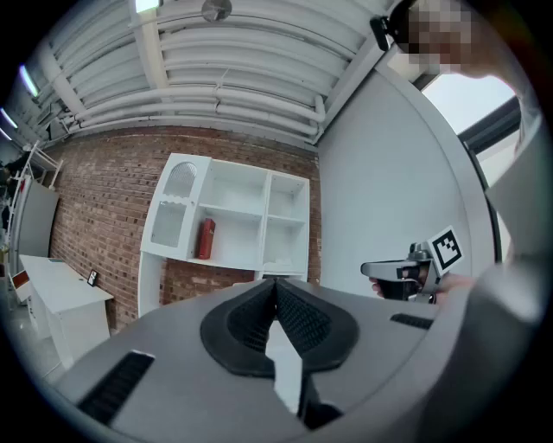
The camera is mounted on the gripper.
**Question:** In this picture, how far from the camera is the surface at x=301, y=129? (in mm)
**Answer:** 1111 mm.

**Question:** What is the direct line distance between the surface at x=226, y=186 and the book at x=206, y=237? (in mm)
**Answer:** 465 mm.

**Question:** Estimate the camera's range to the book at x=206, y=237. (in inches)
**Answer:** 28.7 in.

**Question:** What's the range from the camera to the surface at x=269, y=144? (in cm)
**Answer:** 131.3 cm.

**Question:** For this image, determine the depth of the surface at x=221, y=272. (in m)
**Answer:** 0.896 m.

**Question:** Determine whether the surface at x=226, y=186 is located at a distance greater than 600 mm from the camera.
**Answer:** Yes.

